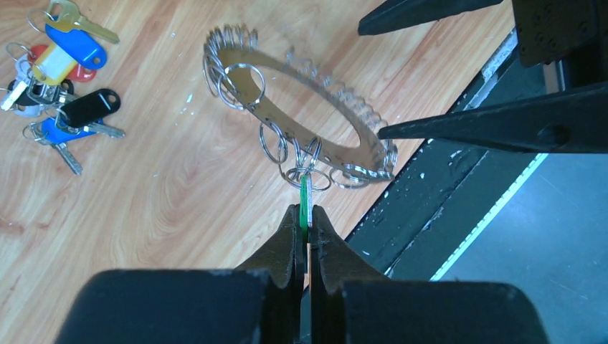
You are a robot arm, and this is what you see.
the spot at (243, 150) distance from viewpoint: 29.9 centimetres
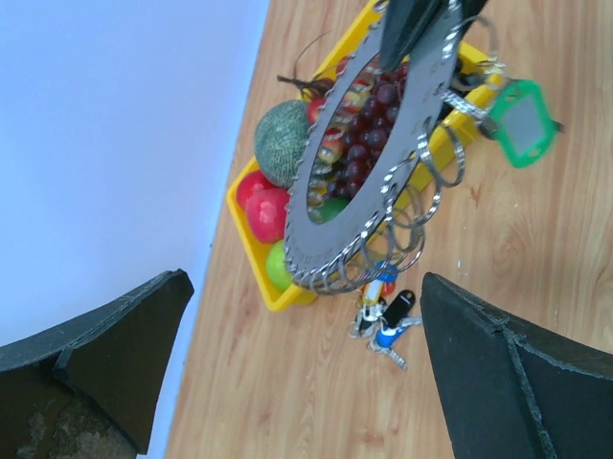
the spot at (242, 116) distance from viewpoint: 83.9 centimetres
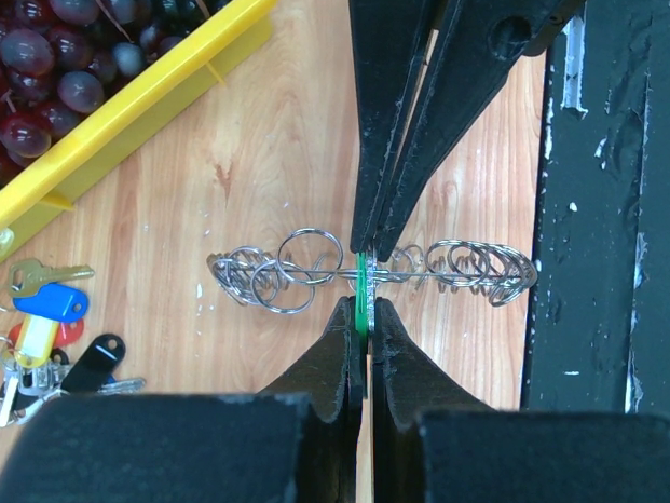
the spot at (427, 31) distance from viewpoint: 10.1 centimetres
